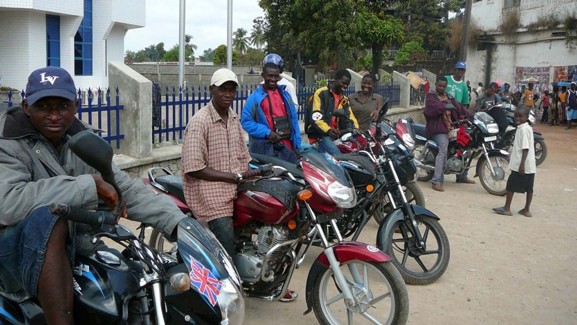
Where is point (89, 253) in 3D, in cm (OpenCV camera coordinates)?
(-78, 36, 203)

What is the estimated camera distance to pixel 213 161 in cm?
350

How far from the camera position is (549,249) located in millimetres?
5543

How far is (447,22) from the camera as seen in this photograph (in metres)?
45.9

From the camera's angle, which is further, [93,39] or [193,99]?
[93,39]

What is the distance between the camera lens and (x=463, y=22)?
22.0 metres

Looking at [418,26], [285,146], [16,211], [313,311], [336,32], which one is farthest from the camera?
[418,26]

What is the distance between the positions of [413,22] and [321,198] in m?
44.0

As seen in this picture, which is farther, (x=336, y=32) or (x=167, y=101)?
(x=336, y=32)

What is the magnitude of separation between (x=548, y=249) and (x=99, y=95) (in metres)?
5.31

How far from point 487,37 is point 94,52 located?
17.2 meters

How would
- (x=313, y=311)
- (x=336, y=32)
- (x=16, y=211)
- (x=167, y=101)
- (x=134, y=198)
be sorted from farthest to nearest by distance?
(x=336, y=32), (x=167, y=101), (x=313, y=311), (x=134, y=198), (x=16, y=211)

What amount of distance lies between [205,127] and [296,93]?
6876 millimetres

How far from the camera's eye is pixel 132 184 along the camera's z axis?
2.25 meters

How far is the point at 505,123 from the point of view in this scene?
9086 millimetres

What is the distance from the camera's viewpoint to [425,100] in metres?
8.16

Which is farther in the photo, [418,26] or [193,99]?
[418,26]

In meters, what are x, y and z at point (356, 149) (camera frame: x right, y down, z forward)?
(0.70, -0.14, 5.30)

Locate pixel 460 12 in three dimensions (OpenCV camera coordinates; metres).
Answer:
(14.13, -12.28, 42.50)

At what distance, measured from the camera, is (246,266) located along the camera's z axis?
11.0ft

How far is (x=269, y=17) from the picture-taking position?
20609mm

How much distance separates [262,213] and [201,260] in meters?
1.36

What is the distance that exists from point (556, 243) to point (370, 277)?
3.56 metres
